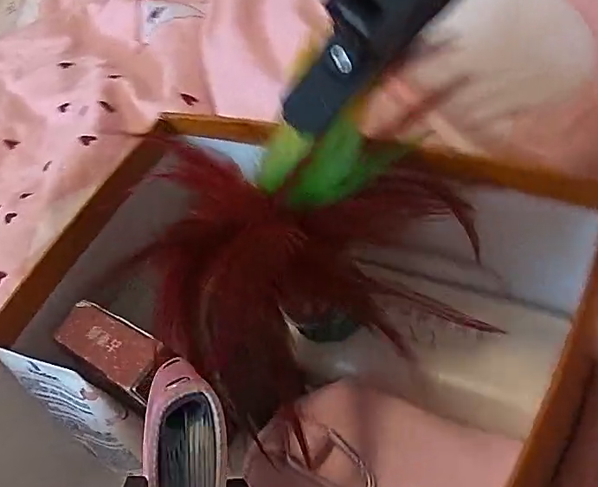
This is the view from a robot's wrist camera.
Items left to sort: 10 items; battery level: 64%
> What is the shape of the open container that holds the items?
Rectangular
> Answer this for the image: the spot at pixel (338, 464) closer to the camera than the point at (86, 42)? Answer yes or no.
Yes.
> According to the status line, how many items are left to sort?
There are 10 items left to sort.
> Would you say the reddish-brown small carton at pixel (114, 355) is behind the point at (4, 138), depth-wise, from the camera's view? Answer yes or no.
No.
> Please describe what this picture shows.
A black gripper is positioned over an open box containing dark red feathers, a small reddish-brown carton and several other items, with pink fabric beside the box.
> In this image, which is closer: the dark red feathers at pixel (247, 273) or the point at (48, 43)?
The dark red feathers at pixel (247, 273).
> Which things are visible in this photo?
Feathers, small carton, printed card, pink items, open box, pink fabric, black gripper
